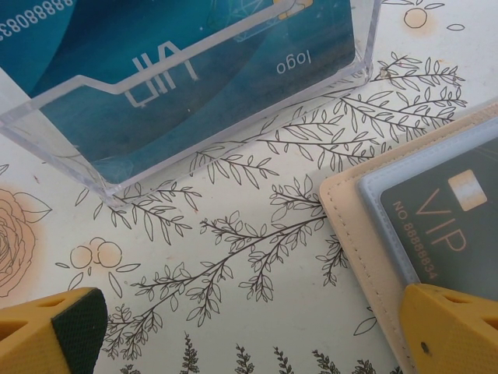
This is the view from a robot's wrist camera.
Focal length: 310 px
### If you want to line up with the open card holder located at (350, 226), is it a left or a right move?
right

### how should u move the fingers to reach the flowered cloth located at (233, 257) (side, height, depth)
left by 6 millimetres, up by 4 millimetres and forward by 16 millimetres

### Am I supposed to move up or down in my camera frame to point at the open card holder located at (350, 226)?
up

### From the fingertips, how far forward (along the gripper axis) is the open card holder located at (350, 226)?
roughly 19 millimetres

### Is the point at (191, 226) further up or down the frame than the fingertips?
up

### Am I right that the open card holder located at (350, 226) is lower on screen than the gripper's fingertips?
no

